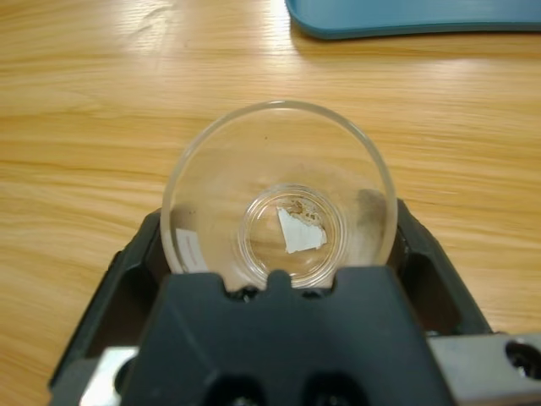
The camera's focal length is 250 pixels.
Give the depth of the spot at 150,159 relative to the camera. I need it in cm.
18.6cm

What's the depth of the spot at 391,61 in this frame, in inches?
6.6in

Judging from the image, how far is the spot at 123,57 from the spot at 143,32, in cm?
2.7cm

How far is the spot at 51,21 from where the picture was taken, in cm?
23.2cm

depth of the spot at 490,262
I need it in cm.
13.8cm

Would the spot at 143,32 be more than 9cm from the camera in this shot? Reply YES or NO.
YES

